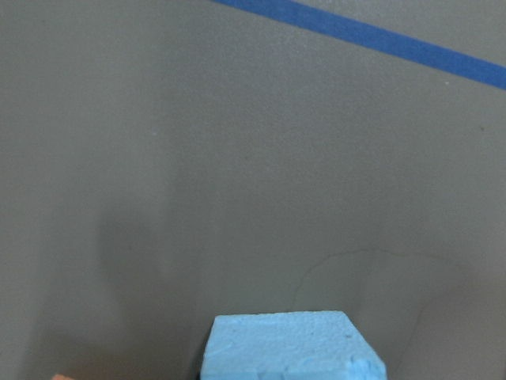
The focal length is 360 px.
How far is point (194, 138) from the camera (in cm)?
16.7
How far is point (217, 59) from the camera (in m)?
0.17
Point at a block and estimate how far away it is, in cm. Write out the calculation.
Location: (299, 344)
Opposite edges: (206, 345), (368, 345)
Size in the image = 368 − 206 = 162 px
Real size ≈ 6.1 cm
Distance = focal length × real size / size in the image = 360 × 6.1 / 162 = 13.6 cm
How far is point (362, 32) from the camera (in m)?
0.17
